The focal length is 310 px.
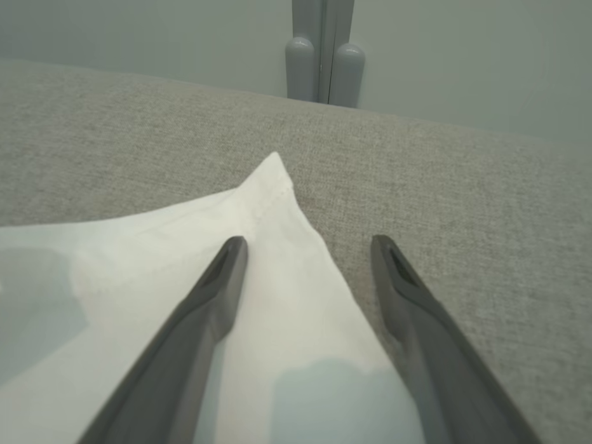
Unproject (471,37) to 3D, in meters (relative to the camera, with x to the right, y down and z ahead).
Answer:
(0.189, -0.199, 0.329)

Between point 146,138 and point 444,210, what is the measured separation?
126 millimetres

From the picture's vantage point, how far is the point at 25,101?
0.148 meters

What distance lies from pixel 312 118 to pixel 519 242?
96 mm

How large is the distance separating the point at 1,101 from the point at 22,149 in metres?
0.043

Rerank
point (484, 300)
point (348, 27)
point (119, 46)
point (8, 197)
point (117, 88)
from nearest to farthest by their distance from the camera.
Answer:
point (484, 300), point (8, 197), point (117, 88), point (348, 27), point (119, 46)

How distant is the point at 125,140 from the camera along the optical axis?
135mm

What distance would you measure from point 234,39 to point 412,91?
0.778 ft

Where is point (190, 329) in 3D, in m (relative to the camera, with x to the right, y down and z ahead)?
(-0.024, 0.024, 0.069)

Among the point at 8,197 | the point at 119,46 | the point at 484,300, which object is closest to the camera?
the point at 484,300

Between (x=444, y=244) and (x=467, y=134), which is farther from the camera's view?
(x=467, y=134)

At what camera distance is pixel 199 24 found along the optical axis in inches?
15.34

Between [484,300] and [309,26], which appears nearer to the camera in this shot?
[484,300]

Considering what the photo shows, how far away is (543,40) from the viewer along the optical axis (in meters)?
0.311

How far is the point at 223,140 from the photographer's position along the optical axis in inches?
5.34

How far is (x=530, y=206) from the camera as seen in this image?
11.6 centimetres

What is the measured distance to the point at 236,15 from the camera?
0.373 metres

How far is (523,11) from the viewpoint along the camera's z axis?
0.971 feet

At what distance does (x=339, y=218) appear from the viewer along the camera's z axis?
113 mm

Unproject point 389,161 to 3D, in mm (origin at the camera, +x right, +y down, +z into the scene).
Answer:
(39, -25, 129)

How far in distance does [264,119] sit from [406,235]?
0.270 feet

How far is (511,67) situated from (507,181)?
311mm

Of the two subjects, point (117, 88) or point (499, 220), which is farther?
point (117, 88)
